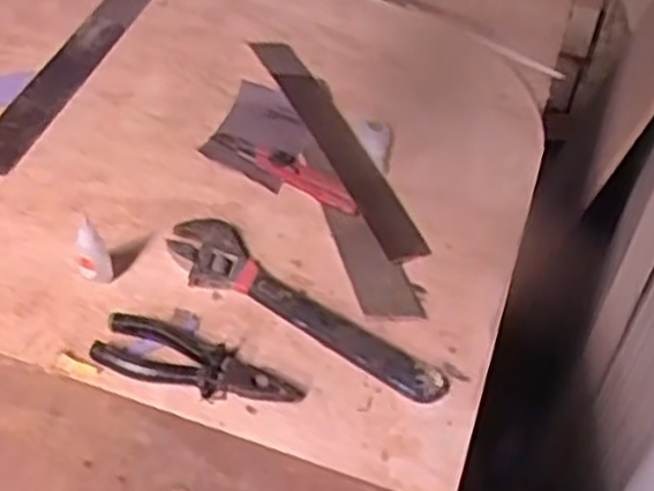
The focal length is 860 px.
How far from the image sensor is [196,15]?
1.089 metres

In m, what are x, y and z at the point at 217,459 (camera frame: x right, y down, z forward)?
(-0.087, 0.170, 0.678)

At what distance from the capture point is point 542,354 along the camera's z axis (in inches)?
63.57

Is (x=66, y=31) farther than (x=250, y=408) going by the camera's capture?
Yes

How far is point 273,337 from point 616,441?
919 mm

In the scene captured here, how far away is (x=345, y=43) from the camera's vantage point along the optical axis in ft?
3.535

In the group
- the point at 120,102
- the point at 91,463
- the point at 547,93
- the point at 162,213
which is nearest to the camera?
the point at 91,463

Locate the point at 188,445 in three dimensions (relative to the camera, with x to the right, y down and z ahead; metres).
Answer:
(-0.111, 0.160, 0.683)

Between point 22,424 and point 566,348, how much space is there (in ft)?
3.806

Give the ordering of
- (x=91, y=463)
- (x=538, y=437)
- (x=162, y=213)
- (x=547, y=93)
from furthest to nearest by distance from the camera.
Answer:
1. (x=538, y=437)
2. (x=547, y=93)
3. (x=162, y=213)
4. (x=91, y=463)

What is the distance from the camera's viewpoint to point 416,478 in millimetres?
685

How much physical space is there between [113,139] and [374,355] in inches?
14.93

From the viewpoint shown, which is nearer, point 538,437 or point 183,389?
point 183,389

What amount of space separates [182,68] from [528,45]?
1.471ft

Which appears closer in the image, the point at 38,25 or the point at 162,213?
the point at 162,213

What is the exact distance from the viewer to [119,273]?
0.791 metres

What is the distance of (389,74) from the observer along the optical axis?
3.342 feet

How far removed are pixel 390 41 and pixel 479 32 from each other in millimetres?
121

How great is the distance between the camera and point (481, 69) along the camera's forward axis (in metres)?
1.072

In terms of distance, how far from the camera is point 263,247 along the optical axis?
2.742 feet

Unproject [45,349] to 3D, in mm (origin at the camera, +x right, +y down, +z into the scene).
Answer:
(-242, 89, 732)

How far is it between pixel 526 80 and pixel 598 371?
544 millimetres

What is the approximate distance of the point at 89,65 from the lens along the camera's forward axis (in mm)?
1040
